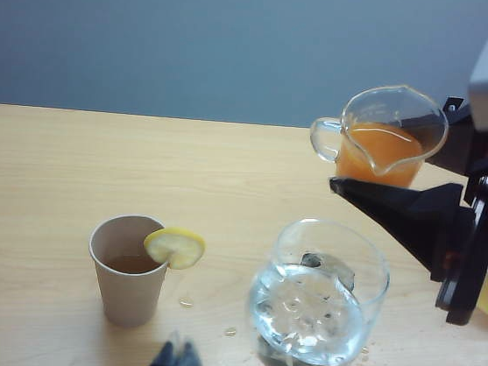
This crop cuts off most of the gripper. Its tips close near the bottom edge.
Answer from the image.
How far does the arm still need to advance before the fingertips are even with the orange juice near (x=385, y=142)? 17 centimetres
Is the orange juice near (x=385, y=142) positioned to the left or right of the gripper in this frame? right
